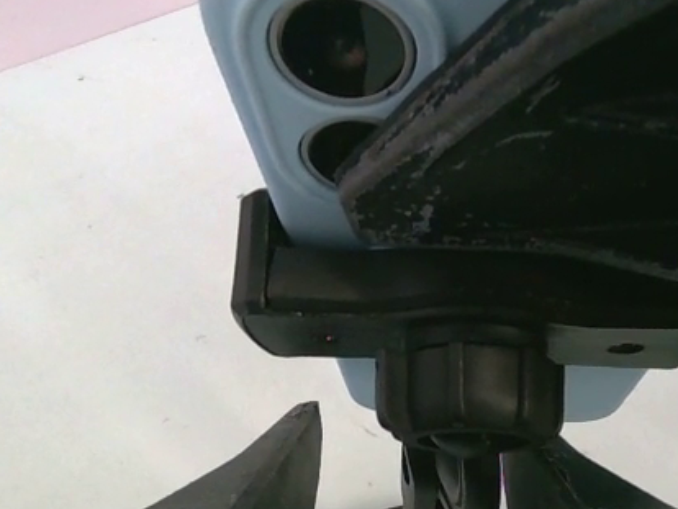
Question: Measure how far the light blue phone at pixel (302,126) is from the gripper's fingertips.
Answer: The fingertips are 3.1 inches from the light blue phone at pixel (302,126).

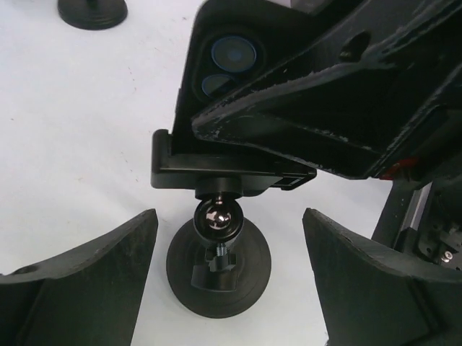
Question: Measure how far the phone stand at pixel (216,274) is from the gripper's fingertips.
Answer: The fingertips are 1.9 inches from the phone stand at pixel (216,274).

